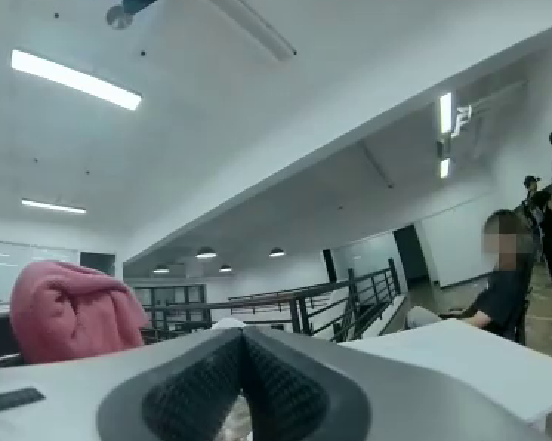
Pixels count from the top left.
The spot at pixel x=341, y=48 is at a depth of 1.78m.
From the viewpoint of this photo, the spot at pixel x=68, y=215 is 3.67m away.
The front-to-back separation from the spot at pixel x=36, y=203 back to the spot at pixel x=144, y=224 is 1.59m.
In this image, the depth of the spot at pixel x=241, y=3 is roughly 1.50m.
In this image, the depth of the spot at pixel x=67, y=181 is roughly 3.37m.
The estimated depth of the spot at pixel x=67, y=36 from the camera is 1.24m.
